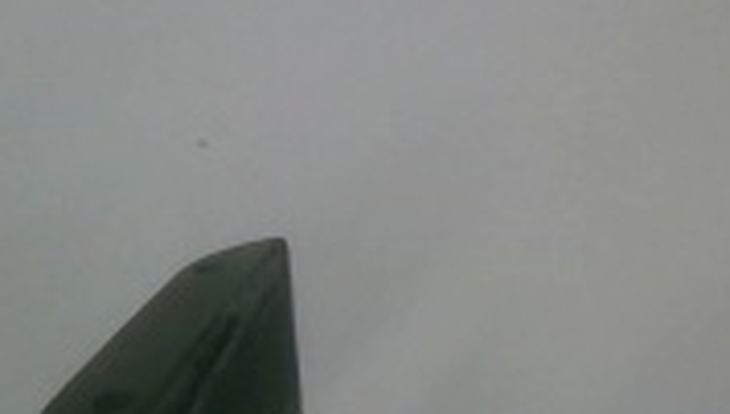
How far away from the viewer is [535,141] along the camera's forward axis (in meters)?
0.22

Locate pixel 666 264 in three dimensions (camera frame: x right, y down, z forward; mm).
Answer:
(75, 14, 211)

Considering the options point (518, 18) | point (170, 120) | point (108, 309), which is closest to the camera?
point (108, 309)

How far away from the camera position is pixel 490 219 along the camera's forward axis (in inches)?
8.30

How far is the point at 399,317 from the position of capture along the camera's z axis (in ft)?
0.65

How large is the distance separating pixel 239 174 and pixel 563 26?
0.323ft

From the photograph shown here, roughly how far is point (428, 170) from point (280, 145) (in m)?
0.04

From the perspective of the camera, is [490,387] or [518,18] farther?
[518,18]

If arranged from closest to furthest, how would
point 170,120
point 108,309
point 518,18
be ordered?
1. point 108,309
2. point 170,120
3. point 518,18

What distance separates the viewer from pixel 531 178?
0.22 m

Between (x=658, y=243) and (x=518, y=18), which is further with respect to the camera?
(x=518, y=18)

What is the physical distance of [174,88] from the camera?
0.22 m

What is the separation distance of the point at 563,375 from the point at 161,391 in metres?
0.14

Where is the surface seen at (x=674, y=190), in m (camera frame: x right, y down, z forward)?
(0.080, -0.004, 0.222)

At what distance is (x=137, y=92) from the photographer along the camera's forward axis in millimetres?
214

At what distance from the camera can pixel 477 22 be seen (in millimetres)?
238

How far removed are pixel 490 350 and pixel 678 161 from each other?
7.6 cm

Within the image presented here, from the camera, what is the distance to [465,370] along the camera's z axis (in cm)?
19.2

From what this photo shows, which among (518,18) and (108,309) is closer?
(108,309)

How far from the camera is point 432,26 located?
0.23 meters

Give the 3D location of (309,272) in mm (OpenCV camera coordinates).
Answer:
(-11, 15, 199)

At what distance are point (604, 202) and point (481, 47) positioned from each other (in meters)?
0.05

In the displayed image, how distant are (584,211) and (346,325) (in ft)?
0.22
